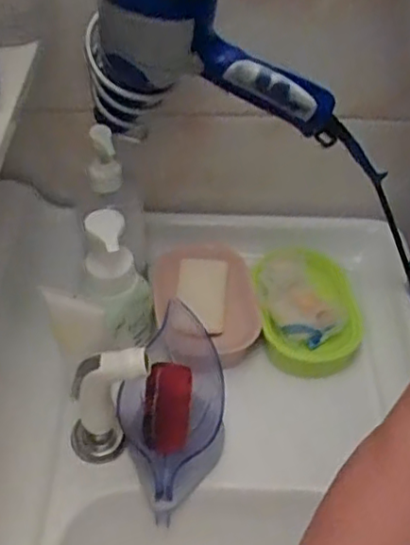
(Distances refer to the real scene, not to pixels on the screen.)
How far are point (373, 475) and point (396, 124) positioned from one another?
0.422m

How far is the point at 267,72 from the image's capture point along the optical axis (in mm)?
526

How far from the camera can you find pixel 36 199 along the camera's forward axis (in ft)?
2.393

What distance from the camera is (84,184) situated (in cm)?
76.2

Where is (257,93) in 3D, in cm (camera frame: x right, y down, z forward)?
(4.3, -14.6, 53.0)

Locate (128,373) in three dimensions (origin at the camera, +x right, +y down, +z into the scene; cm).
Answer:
(-6.3, 8.3, 53.0)

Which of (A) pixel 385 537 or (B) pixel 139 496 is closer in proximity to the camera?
(A) pixel 385 537

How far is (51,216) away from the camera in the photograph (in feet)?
2.477

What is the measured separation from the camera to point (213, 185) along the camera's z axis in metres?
0.751

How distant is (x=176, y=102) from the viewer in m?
0.655

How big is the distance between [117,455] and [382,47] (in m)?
0.466

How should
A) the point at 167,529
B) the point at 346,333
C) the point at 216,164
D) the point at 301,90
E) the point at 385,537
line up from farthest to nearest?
the point at 216,164 → the point at 346,333 → the point at 167,529 → the point at 301,90 → the point at 385,537

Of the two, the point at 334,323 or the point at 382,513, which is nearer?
the point at 382,513

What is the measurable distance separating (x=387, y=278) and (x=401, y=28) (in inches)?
10.62

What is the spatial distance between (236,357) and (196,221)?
19.2 centimetres

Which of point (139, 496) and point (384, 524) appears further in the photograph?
point (139, 496)

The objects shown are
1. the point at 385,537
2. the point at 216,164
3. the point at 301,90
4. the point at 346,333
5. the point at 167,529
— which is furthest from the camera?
the point at 216,164

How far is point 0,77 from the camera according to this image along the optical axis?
0.442 meters

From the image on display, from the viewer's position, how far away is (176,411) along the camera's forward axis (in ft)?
1.857

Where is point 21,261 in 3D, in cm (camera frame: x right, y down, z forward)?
(-21.2, -1.2, 75.3)

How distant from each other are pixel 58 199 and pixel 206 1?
0.324m

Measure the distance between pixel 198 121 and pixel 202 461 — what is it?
13.89 inches

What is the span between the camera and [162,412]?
1.850ft
